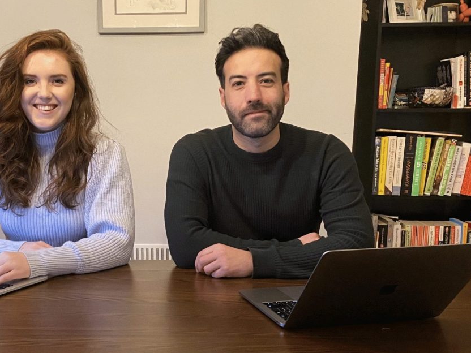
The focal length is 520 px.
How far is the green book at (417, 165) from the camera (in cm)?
252.9
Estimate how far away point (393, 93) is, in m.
2.54
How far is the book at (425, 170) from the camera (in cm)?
253.3
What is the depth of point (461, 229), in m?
2.63
